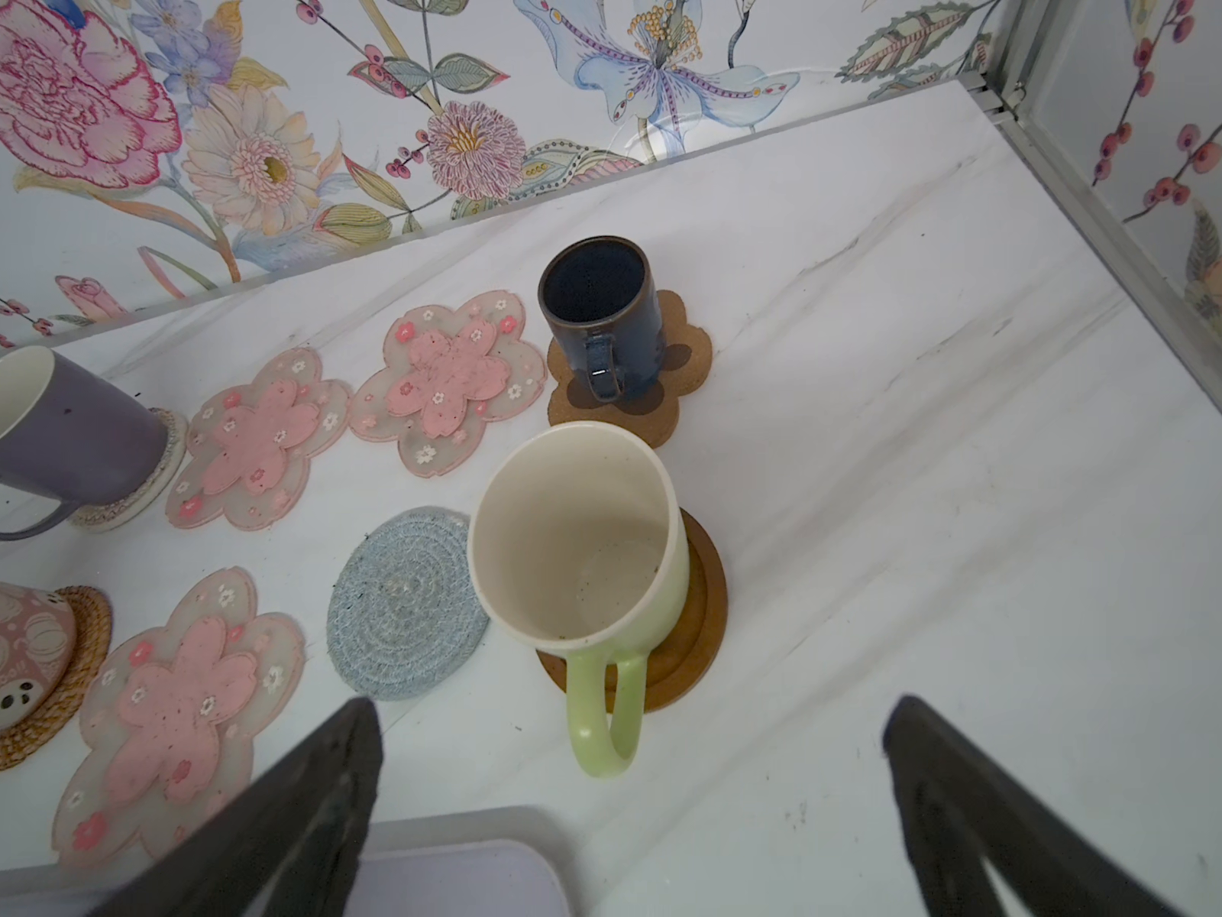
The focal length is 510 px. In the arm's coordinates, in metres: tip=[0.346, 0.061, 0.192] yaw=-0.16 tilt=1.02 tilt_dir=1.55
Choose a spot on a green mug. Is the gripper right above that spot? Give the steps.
Green mug: at (542, 539)
Where the gripper would land: (706, 747)
Error right in the picture ≈ -0.065 m
Error up in the picture ≈ 0.080 m
Picture right, in the arm's axes = (cos(yaw), sin(yaw)) = (cos(-0.16), sin(-0.16)) = (0.987, -0.159)
Picture up, in the arm's axes = (-sin(yaw), cos(yaw)) = (0.159, 0.987)
Move = error right · picture right + error up · picture up = -0.065 · (0.987, -0.159) + 0.080 · (0.159, 0.987) = (-0.051, 0.089) m
Goal = tip + move = (0.346, 0.061) + (-0.051, 0.089) = (0.295, 0.150) m
Length of the move = √((-0.051)² + 0.089²) = 0.103 m
Lined up (within 0.02 m)? 0.103 ≥ 0.02, so no
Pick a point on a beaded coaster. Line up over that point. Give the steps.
Beaded coaster: at (405, 619)
Where the gripper would land: (706, 747)
Error right in the picture ≈ -0.171 m
Error up in the picture ≈ 0.064 m
Picture right, in the arm's axes = (cos(yaw), sin(yaw)) = (cos(-0.16), sin(-0.16)) = (0.987, -0.159)
Picture up, in the arm's axes = (-sin(yaw), cos(yaw)) = (0.159, 0.987)
Move = error right · picture right + error up · picture up = -0.171 · (0.987, -0.159) + 0.064 · (0.159, 0.987) = (-0.159, 0.090) m
Goal = tip + move = (0.346, 0.061) + (-0.159, 0.090) = (0.187, 0.151) m
Length of the move = √((-0.159)² + 0.090²) = 0.183 m
Lined up before moving (within 0.02 m)? 0.183 ≥ 0.02, so no
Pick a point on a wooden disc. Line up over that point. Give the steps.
Wooden disc: at (684, 654)
Where the gripper would land: (706, 747)
Error right in the picture ≈ -0.007 m
Error up in the picture ≈ 0.037 m
Picture right, in the arm's axes = (cos(yaw), sin(yaw)) = (cos(-0.16), sin(-0.16)) = (0.987, -0.159)
Picture up, in the arm's axes = (-sin(yaw), cos(yaw)) = (0.159, 0.987)
Move = error right · picture right + error up · picture up = -0.007 · (0.987, -0.159) + 0.037 · (0.159, 0.987) = (-0.001, 0.038) m
Goal = tip + move = (0.346, 0.061) + (-0.001, 0.038) = (0.345, 0.099) m
Length of the move = √((-0.001)² + 0.038²) = 0.038 m
Lined up before moving (within 0.02 m)? 0.038 ≥ 0.02, so no
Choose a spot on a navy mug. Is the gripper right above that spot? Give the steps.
Navy mug: at (598, 294)
Where the gripper would land: (706, 747)
Error right in the picture ≈ -0.041 m
Error up in the picture ≈ 0.226 m
Picture right, in the arm's axes = (cos(yaw), sin(yaw)) = (cos(-0.16), sin(-0.16)) = (0.987, -0.159)
Picture up, in the arm's axes = (-sin(yaw), cos(yaw)) = (0.159, 0.987)
Move = error right · picture right + error up · picture up = -0.041 · (0.987, -0.159) + 0.226 · (0.159, 0.987) = (-0.005, 0.230) m
Goal = tip + move = (0.346, 0.061) + (-0.005, 0.230) = (0.341, 0.291) m
Length of the move = √((-0.005)² + 0.230²) = 0.230 m
Lined up (within 0.02 m)? 0.230 ≥ 0.02, so no
